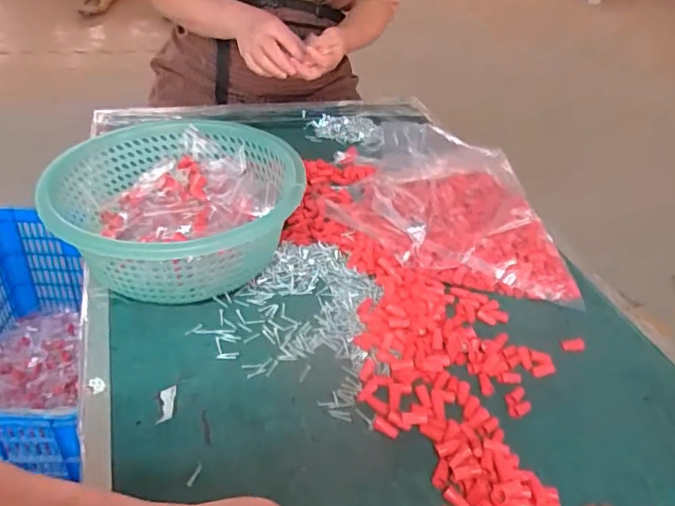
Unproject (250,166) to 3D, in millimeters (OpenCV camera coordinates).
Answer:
(-110, -111, 707)

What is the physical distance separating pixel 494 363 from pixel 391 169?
0.353 meters

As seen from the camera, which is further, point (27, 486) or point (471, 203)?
point (471, 203)

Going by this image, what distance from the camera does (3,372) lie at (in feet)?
4.665

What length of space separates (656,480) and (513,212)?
348mm

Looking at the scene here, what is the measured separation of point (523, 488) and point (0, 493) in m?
0.371

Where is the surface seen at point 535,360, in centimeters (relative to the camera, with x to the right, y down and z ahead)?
(20.6, 11.1, 59.5)

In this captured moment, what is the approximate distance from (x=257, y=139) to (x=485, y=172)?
347 millimetres

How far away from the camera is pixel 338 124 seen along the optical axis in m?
0.999

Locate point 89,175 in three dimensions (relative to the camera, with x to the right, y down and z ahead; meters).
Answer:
(-0.301, -0.096, 0.675)

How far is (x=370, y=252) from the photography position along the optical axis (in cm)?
68.0

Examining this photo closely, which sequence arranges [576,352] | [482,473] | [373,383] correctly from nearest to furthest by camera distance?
[482,473]
[373,383]
[576,352]

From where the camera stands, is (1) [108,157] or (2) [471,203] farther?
(2) [471,203]

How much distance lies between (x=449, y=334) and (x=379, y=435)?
13.8 cm

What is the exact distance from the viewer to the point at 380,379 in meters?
0.551

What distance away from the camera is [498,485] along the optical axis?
45.8 centimetres

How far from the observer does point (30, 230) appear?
58.45 inches

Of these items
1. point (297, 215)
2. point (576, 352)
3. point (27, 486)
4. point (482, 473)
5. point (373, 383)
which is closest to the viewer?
point (27, 486)

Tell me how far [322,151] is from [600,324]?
0.523 meters

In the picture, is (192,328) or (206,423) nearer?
(206,423)

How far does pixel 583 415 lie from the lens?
55.2 cm

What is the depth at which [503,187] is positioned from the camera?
762mm

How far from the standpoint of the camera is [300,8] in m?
1.131
